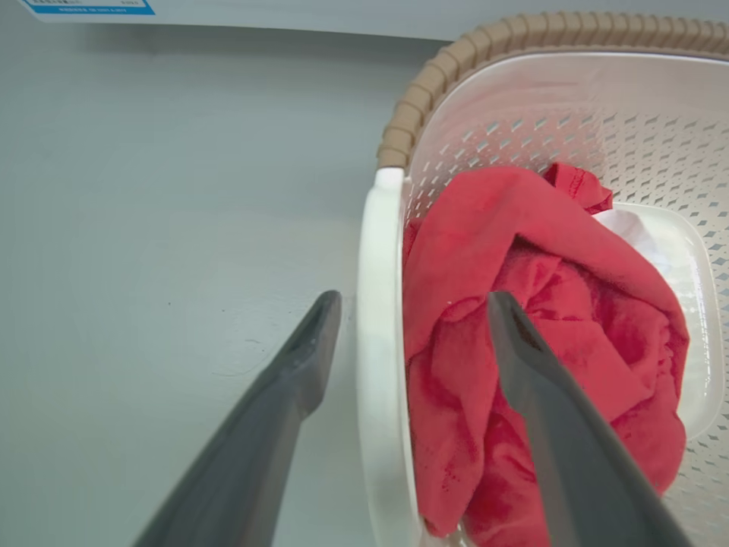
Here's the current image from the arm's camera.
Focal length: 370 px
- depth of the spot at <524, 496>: 12.2 cm.
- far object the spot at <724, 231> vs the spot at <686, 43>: The spot at <724, 231>.
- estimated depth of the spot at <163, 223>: 25.8 cm.
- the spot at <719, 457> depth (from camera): 20.4 cm.
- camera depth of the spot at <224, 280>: 25.5 cm.
